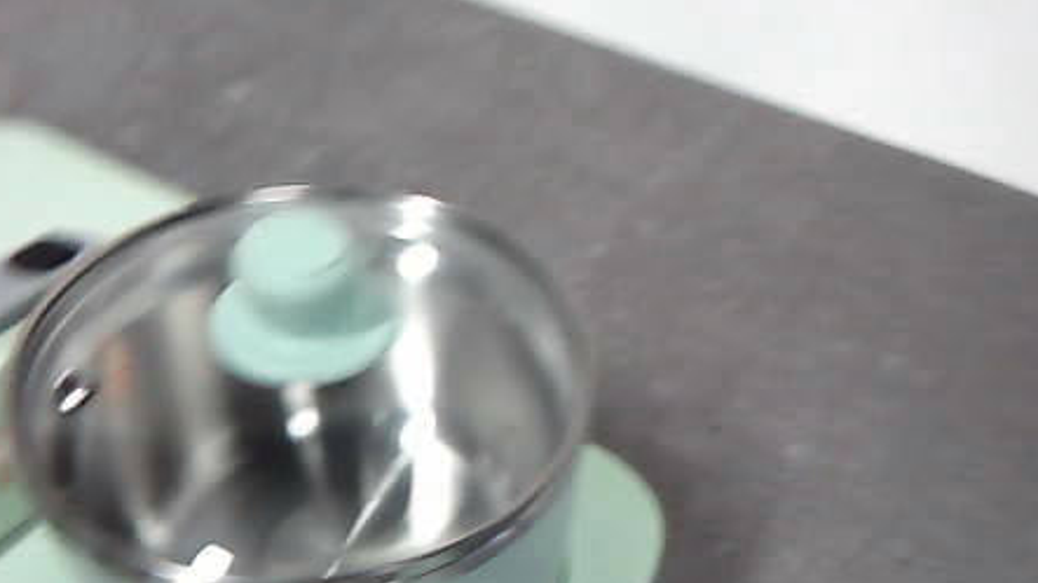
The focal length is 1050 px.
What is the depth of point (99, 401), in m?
0.317
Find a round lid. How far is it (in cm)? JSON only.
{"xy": [256, 446], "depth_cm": 33.1}
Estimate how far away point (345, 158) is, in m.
0.622
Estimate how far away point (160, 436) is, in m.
0.327
